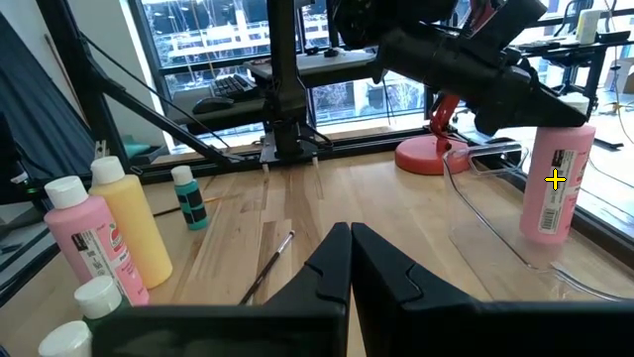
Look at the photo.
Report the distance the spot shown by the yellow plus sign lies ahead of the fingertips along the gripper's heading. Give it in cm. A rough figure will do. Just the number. 22
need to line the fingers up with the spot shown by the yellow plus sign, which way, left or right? right
